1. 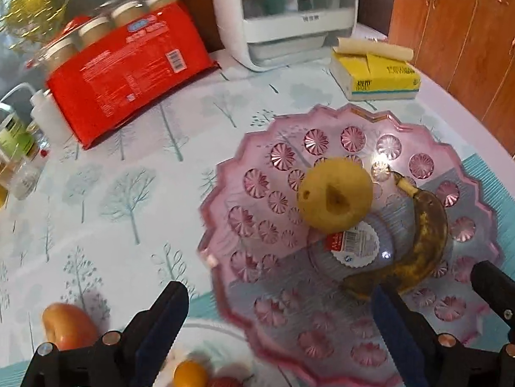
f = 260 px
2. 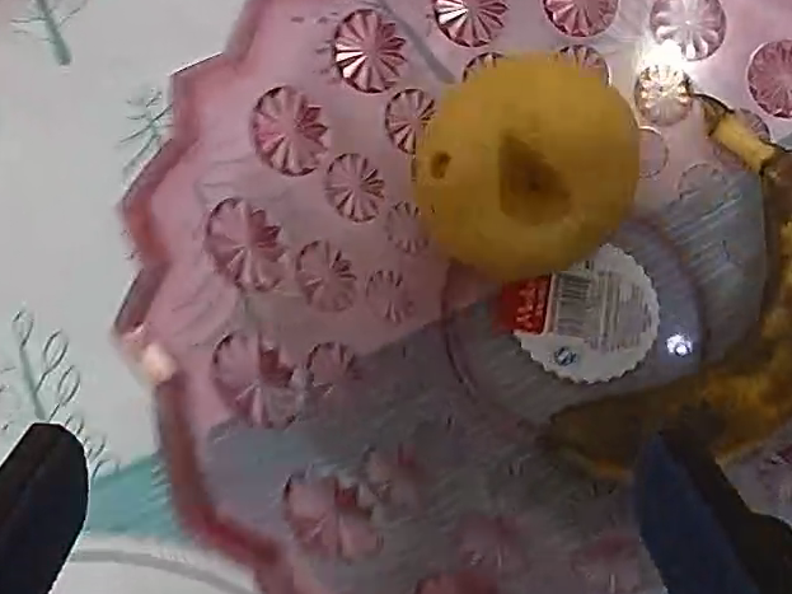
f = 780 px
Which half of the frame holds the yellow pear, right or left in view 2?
right
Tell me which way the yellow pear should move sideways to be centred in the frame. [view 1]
left
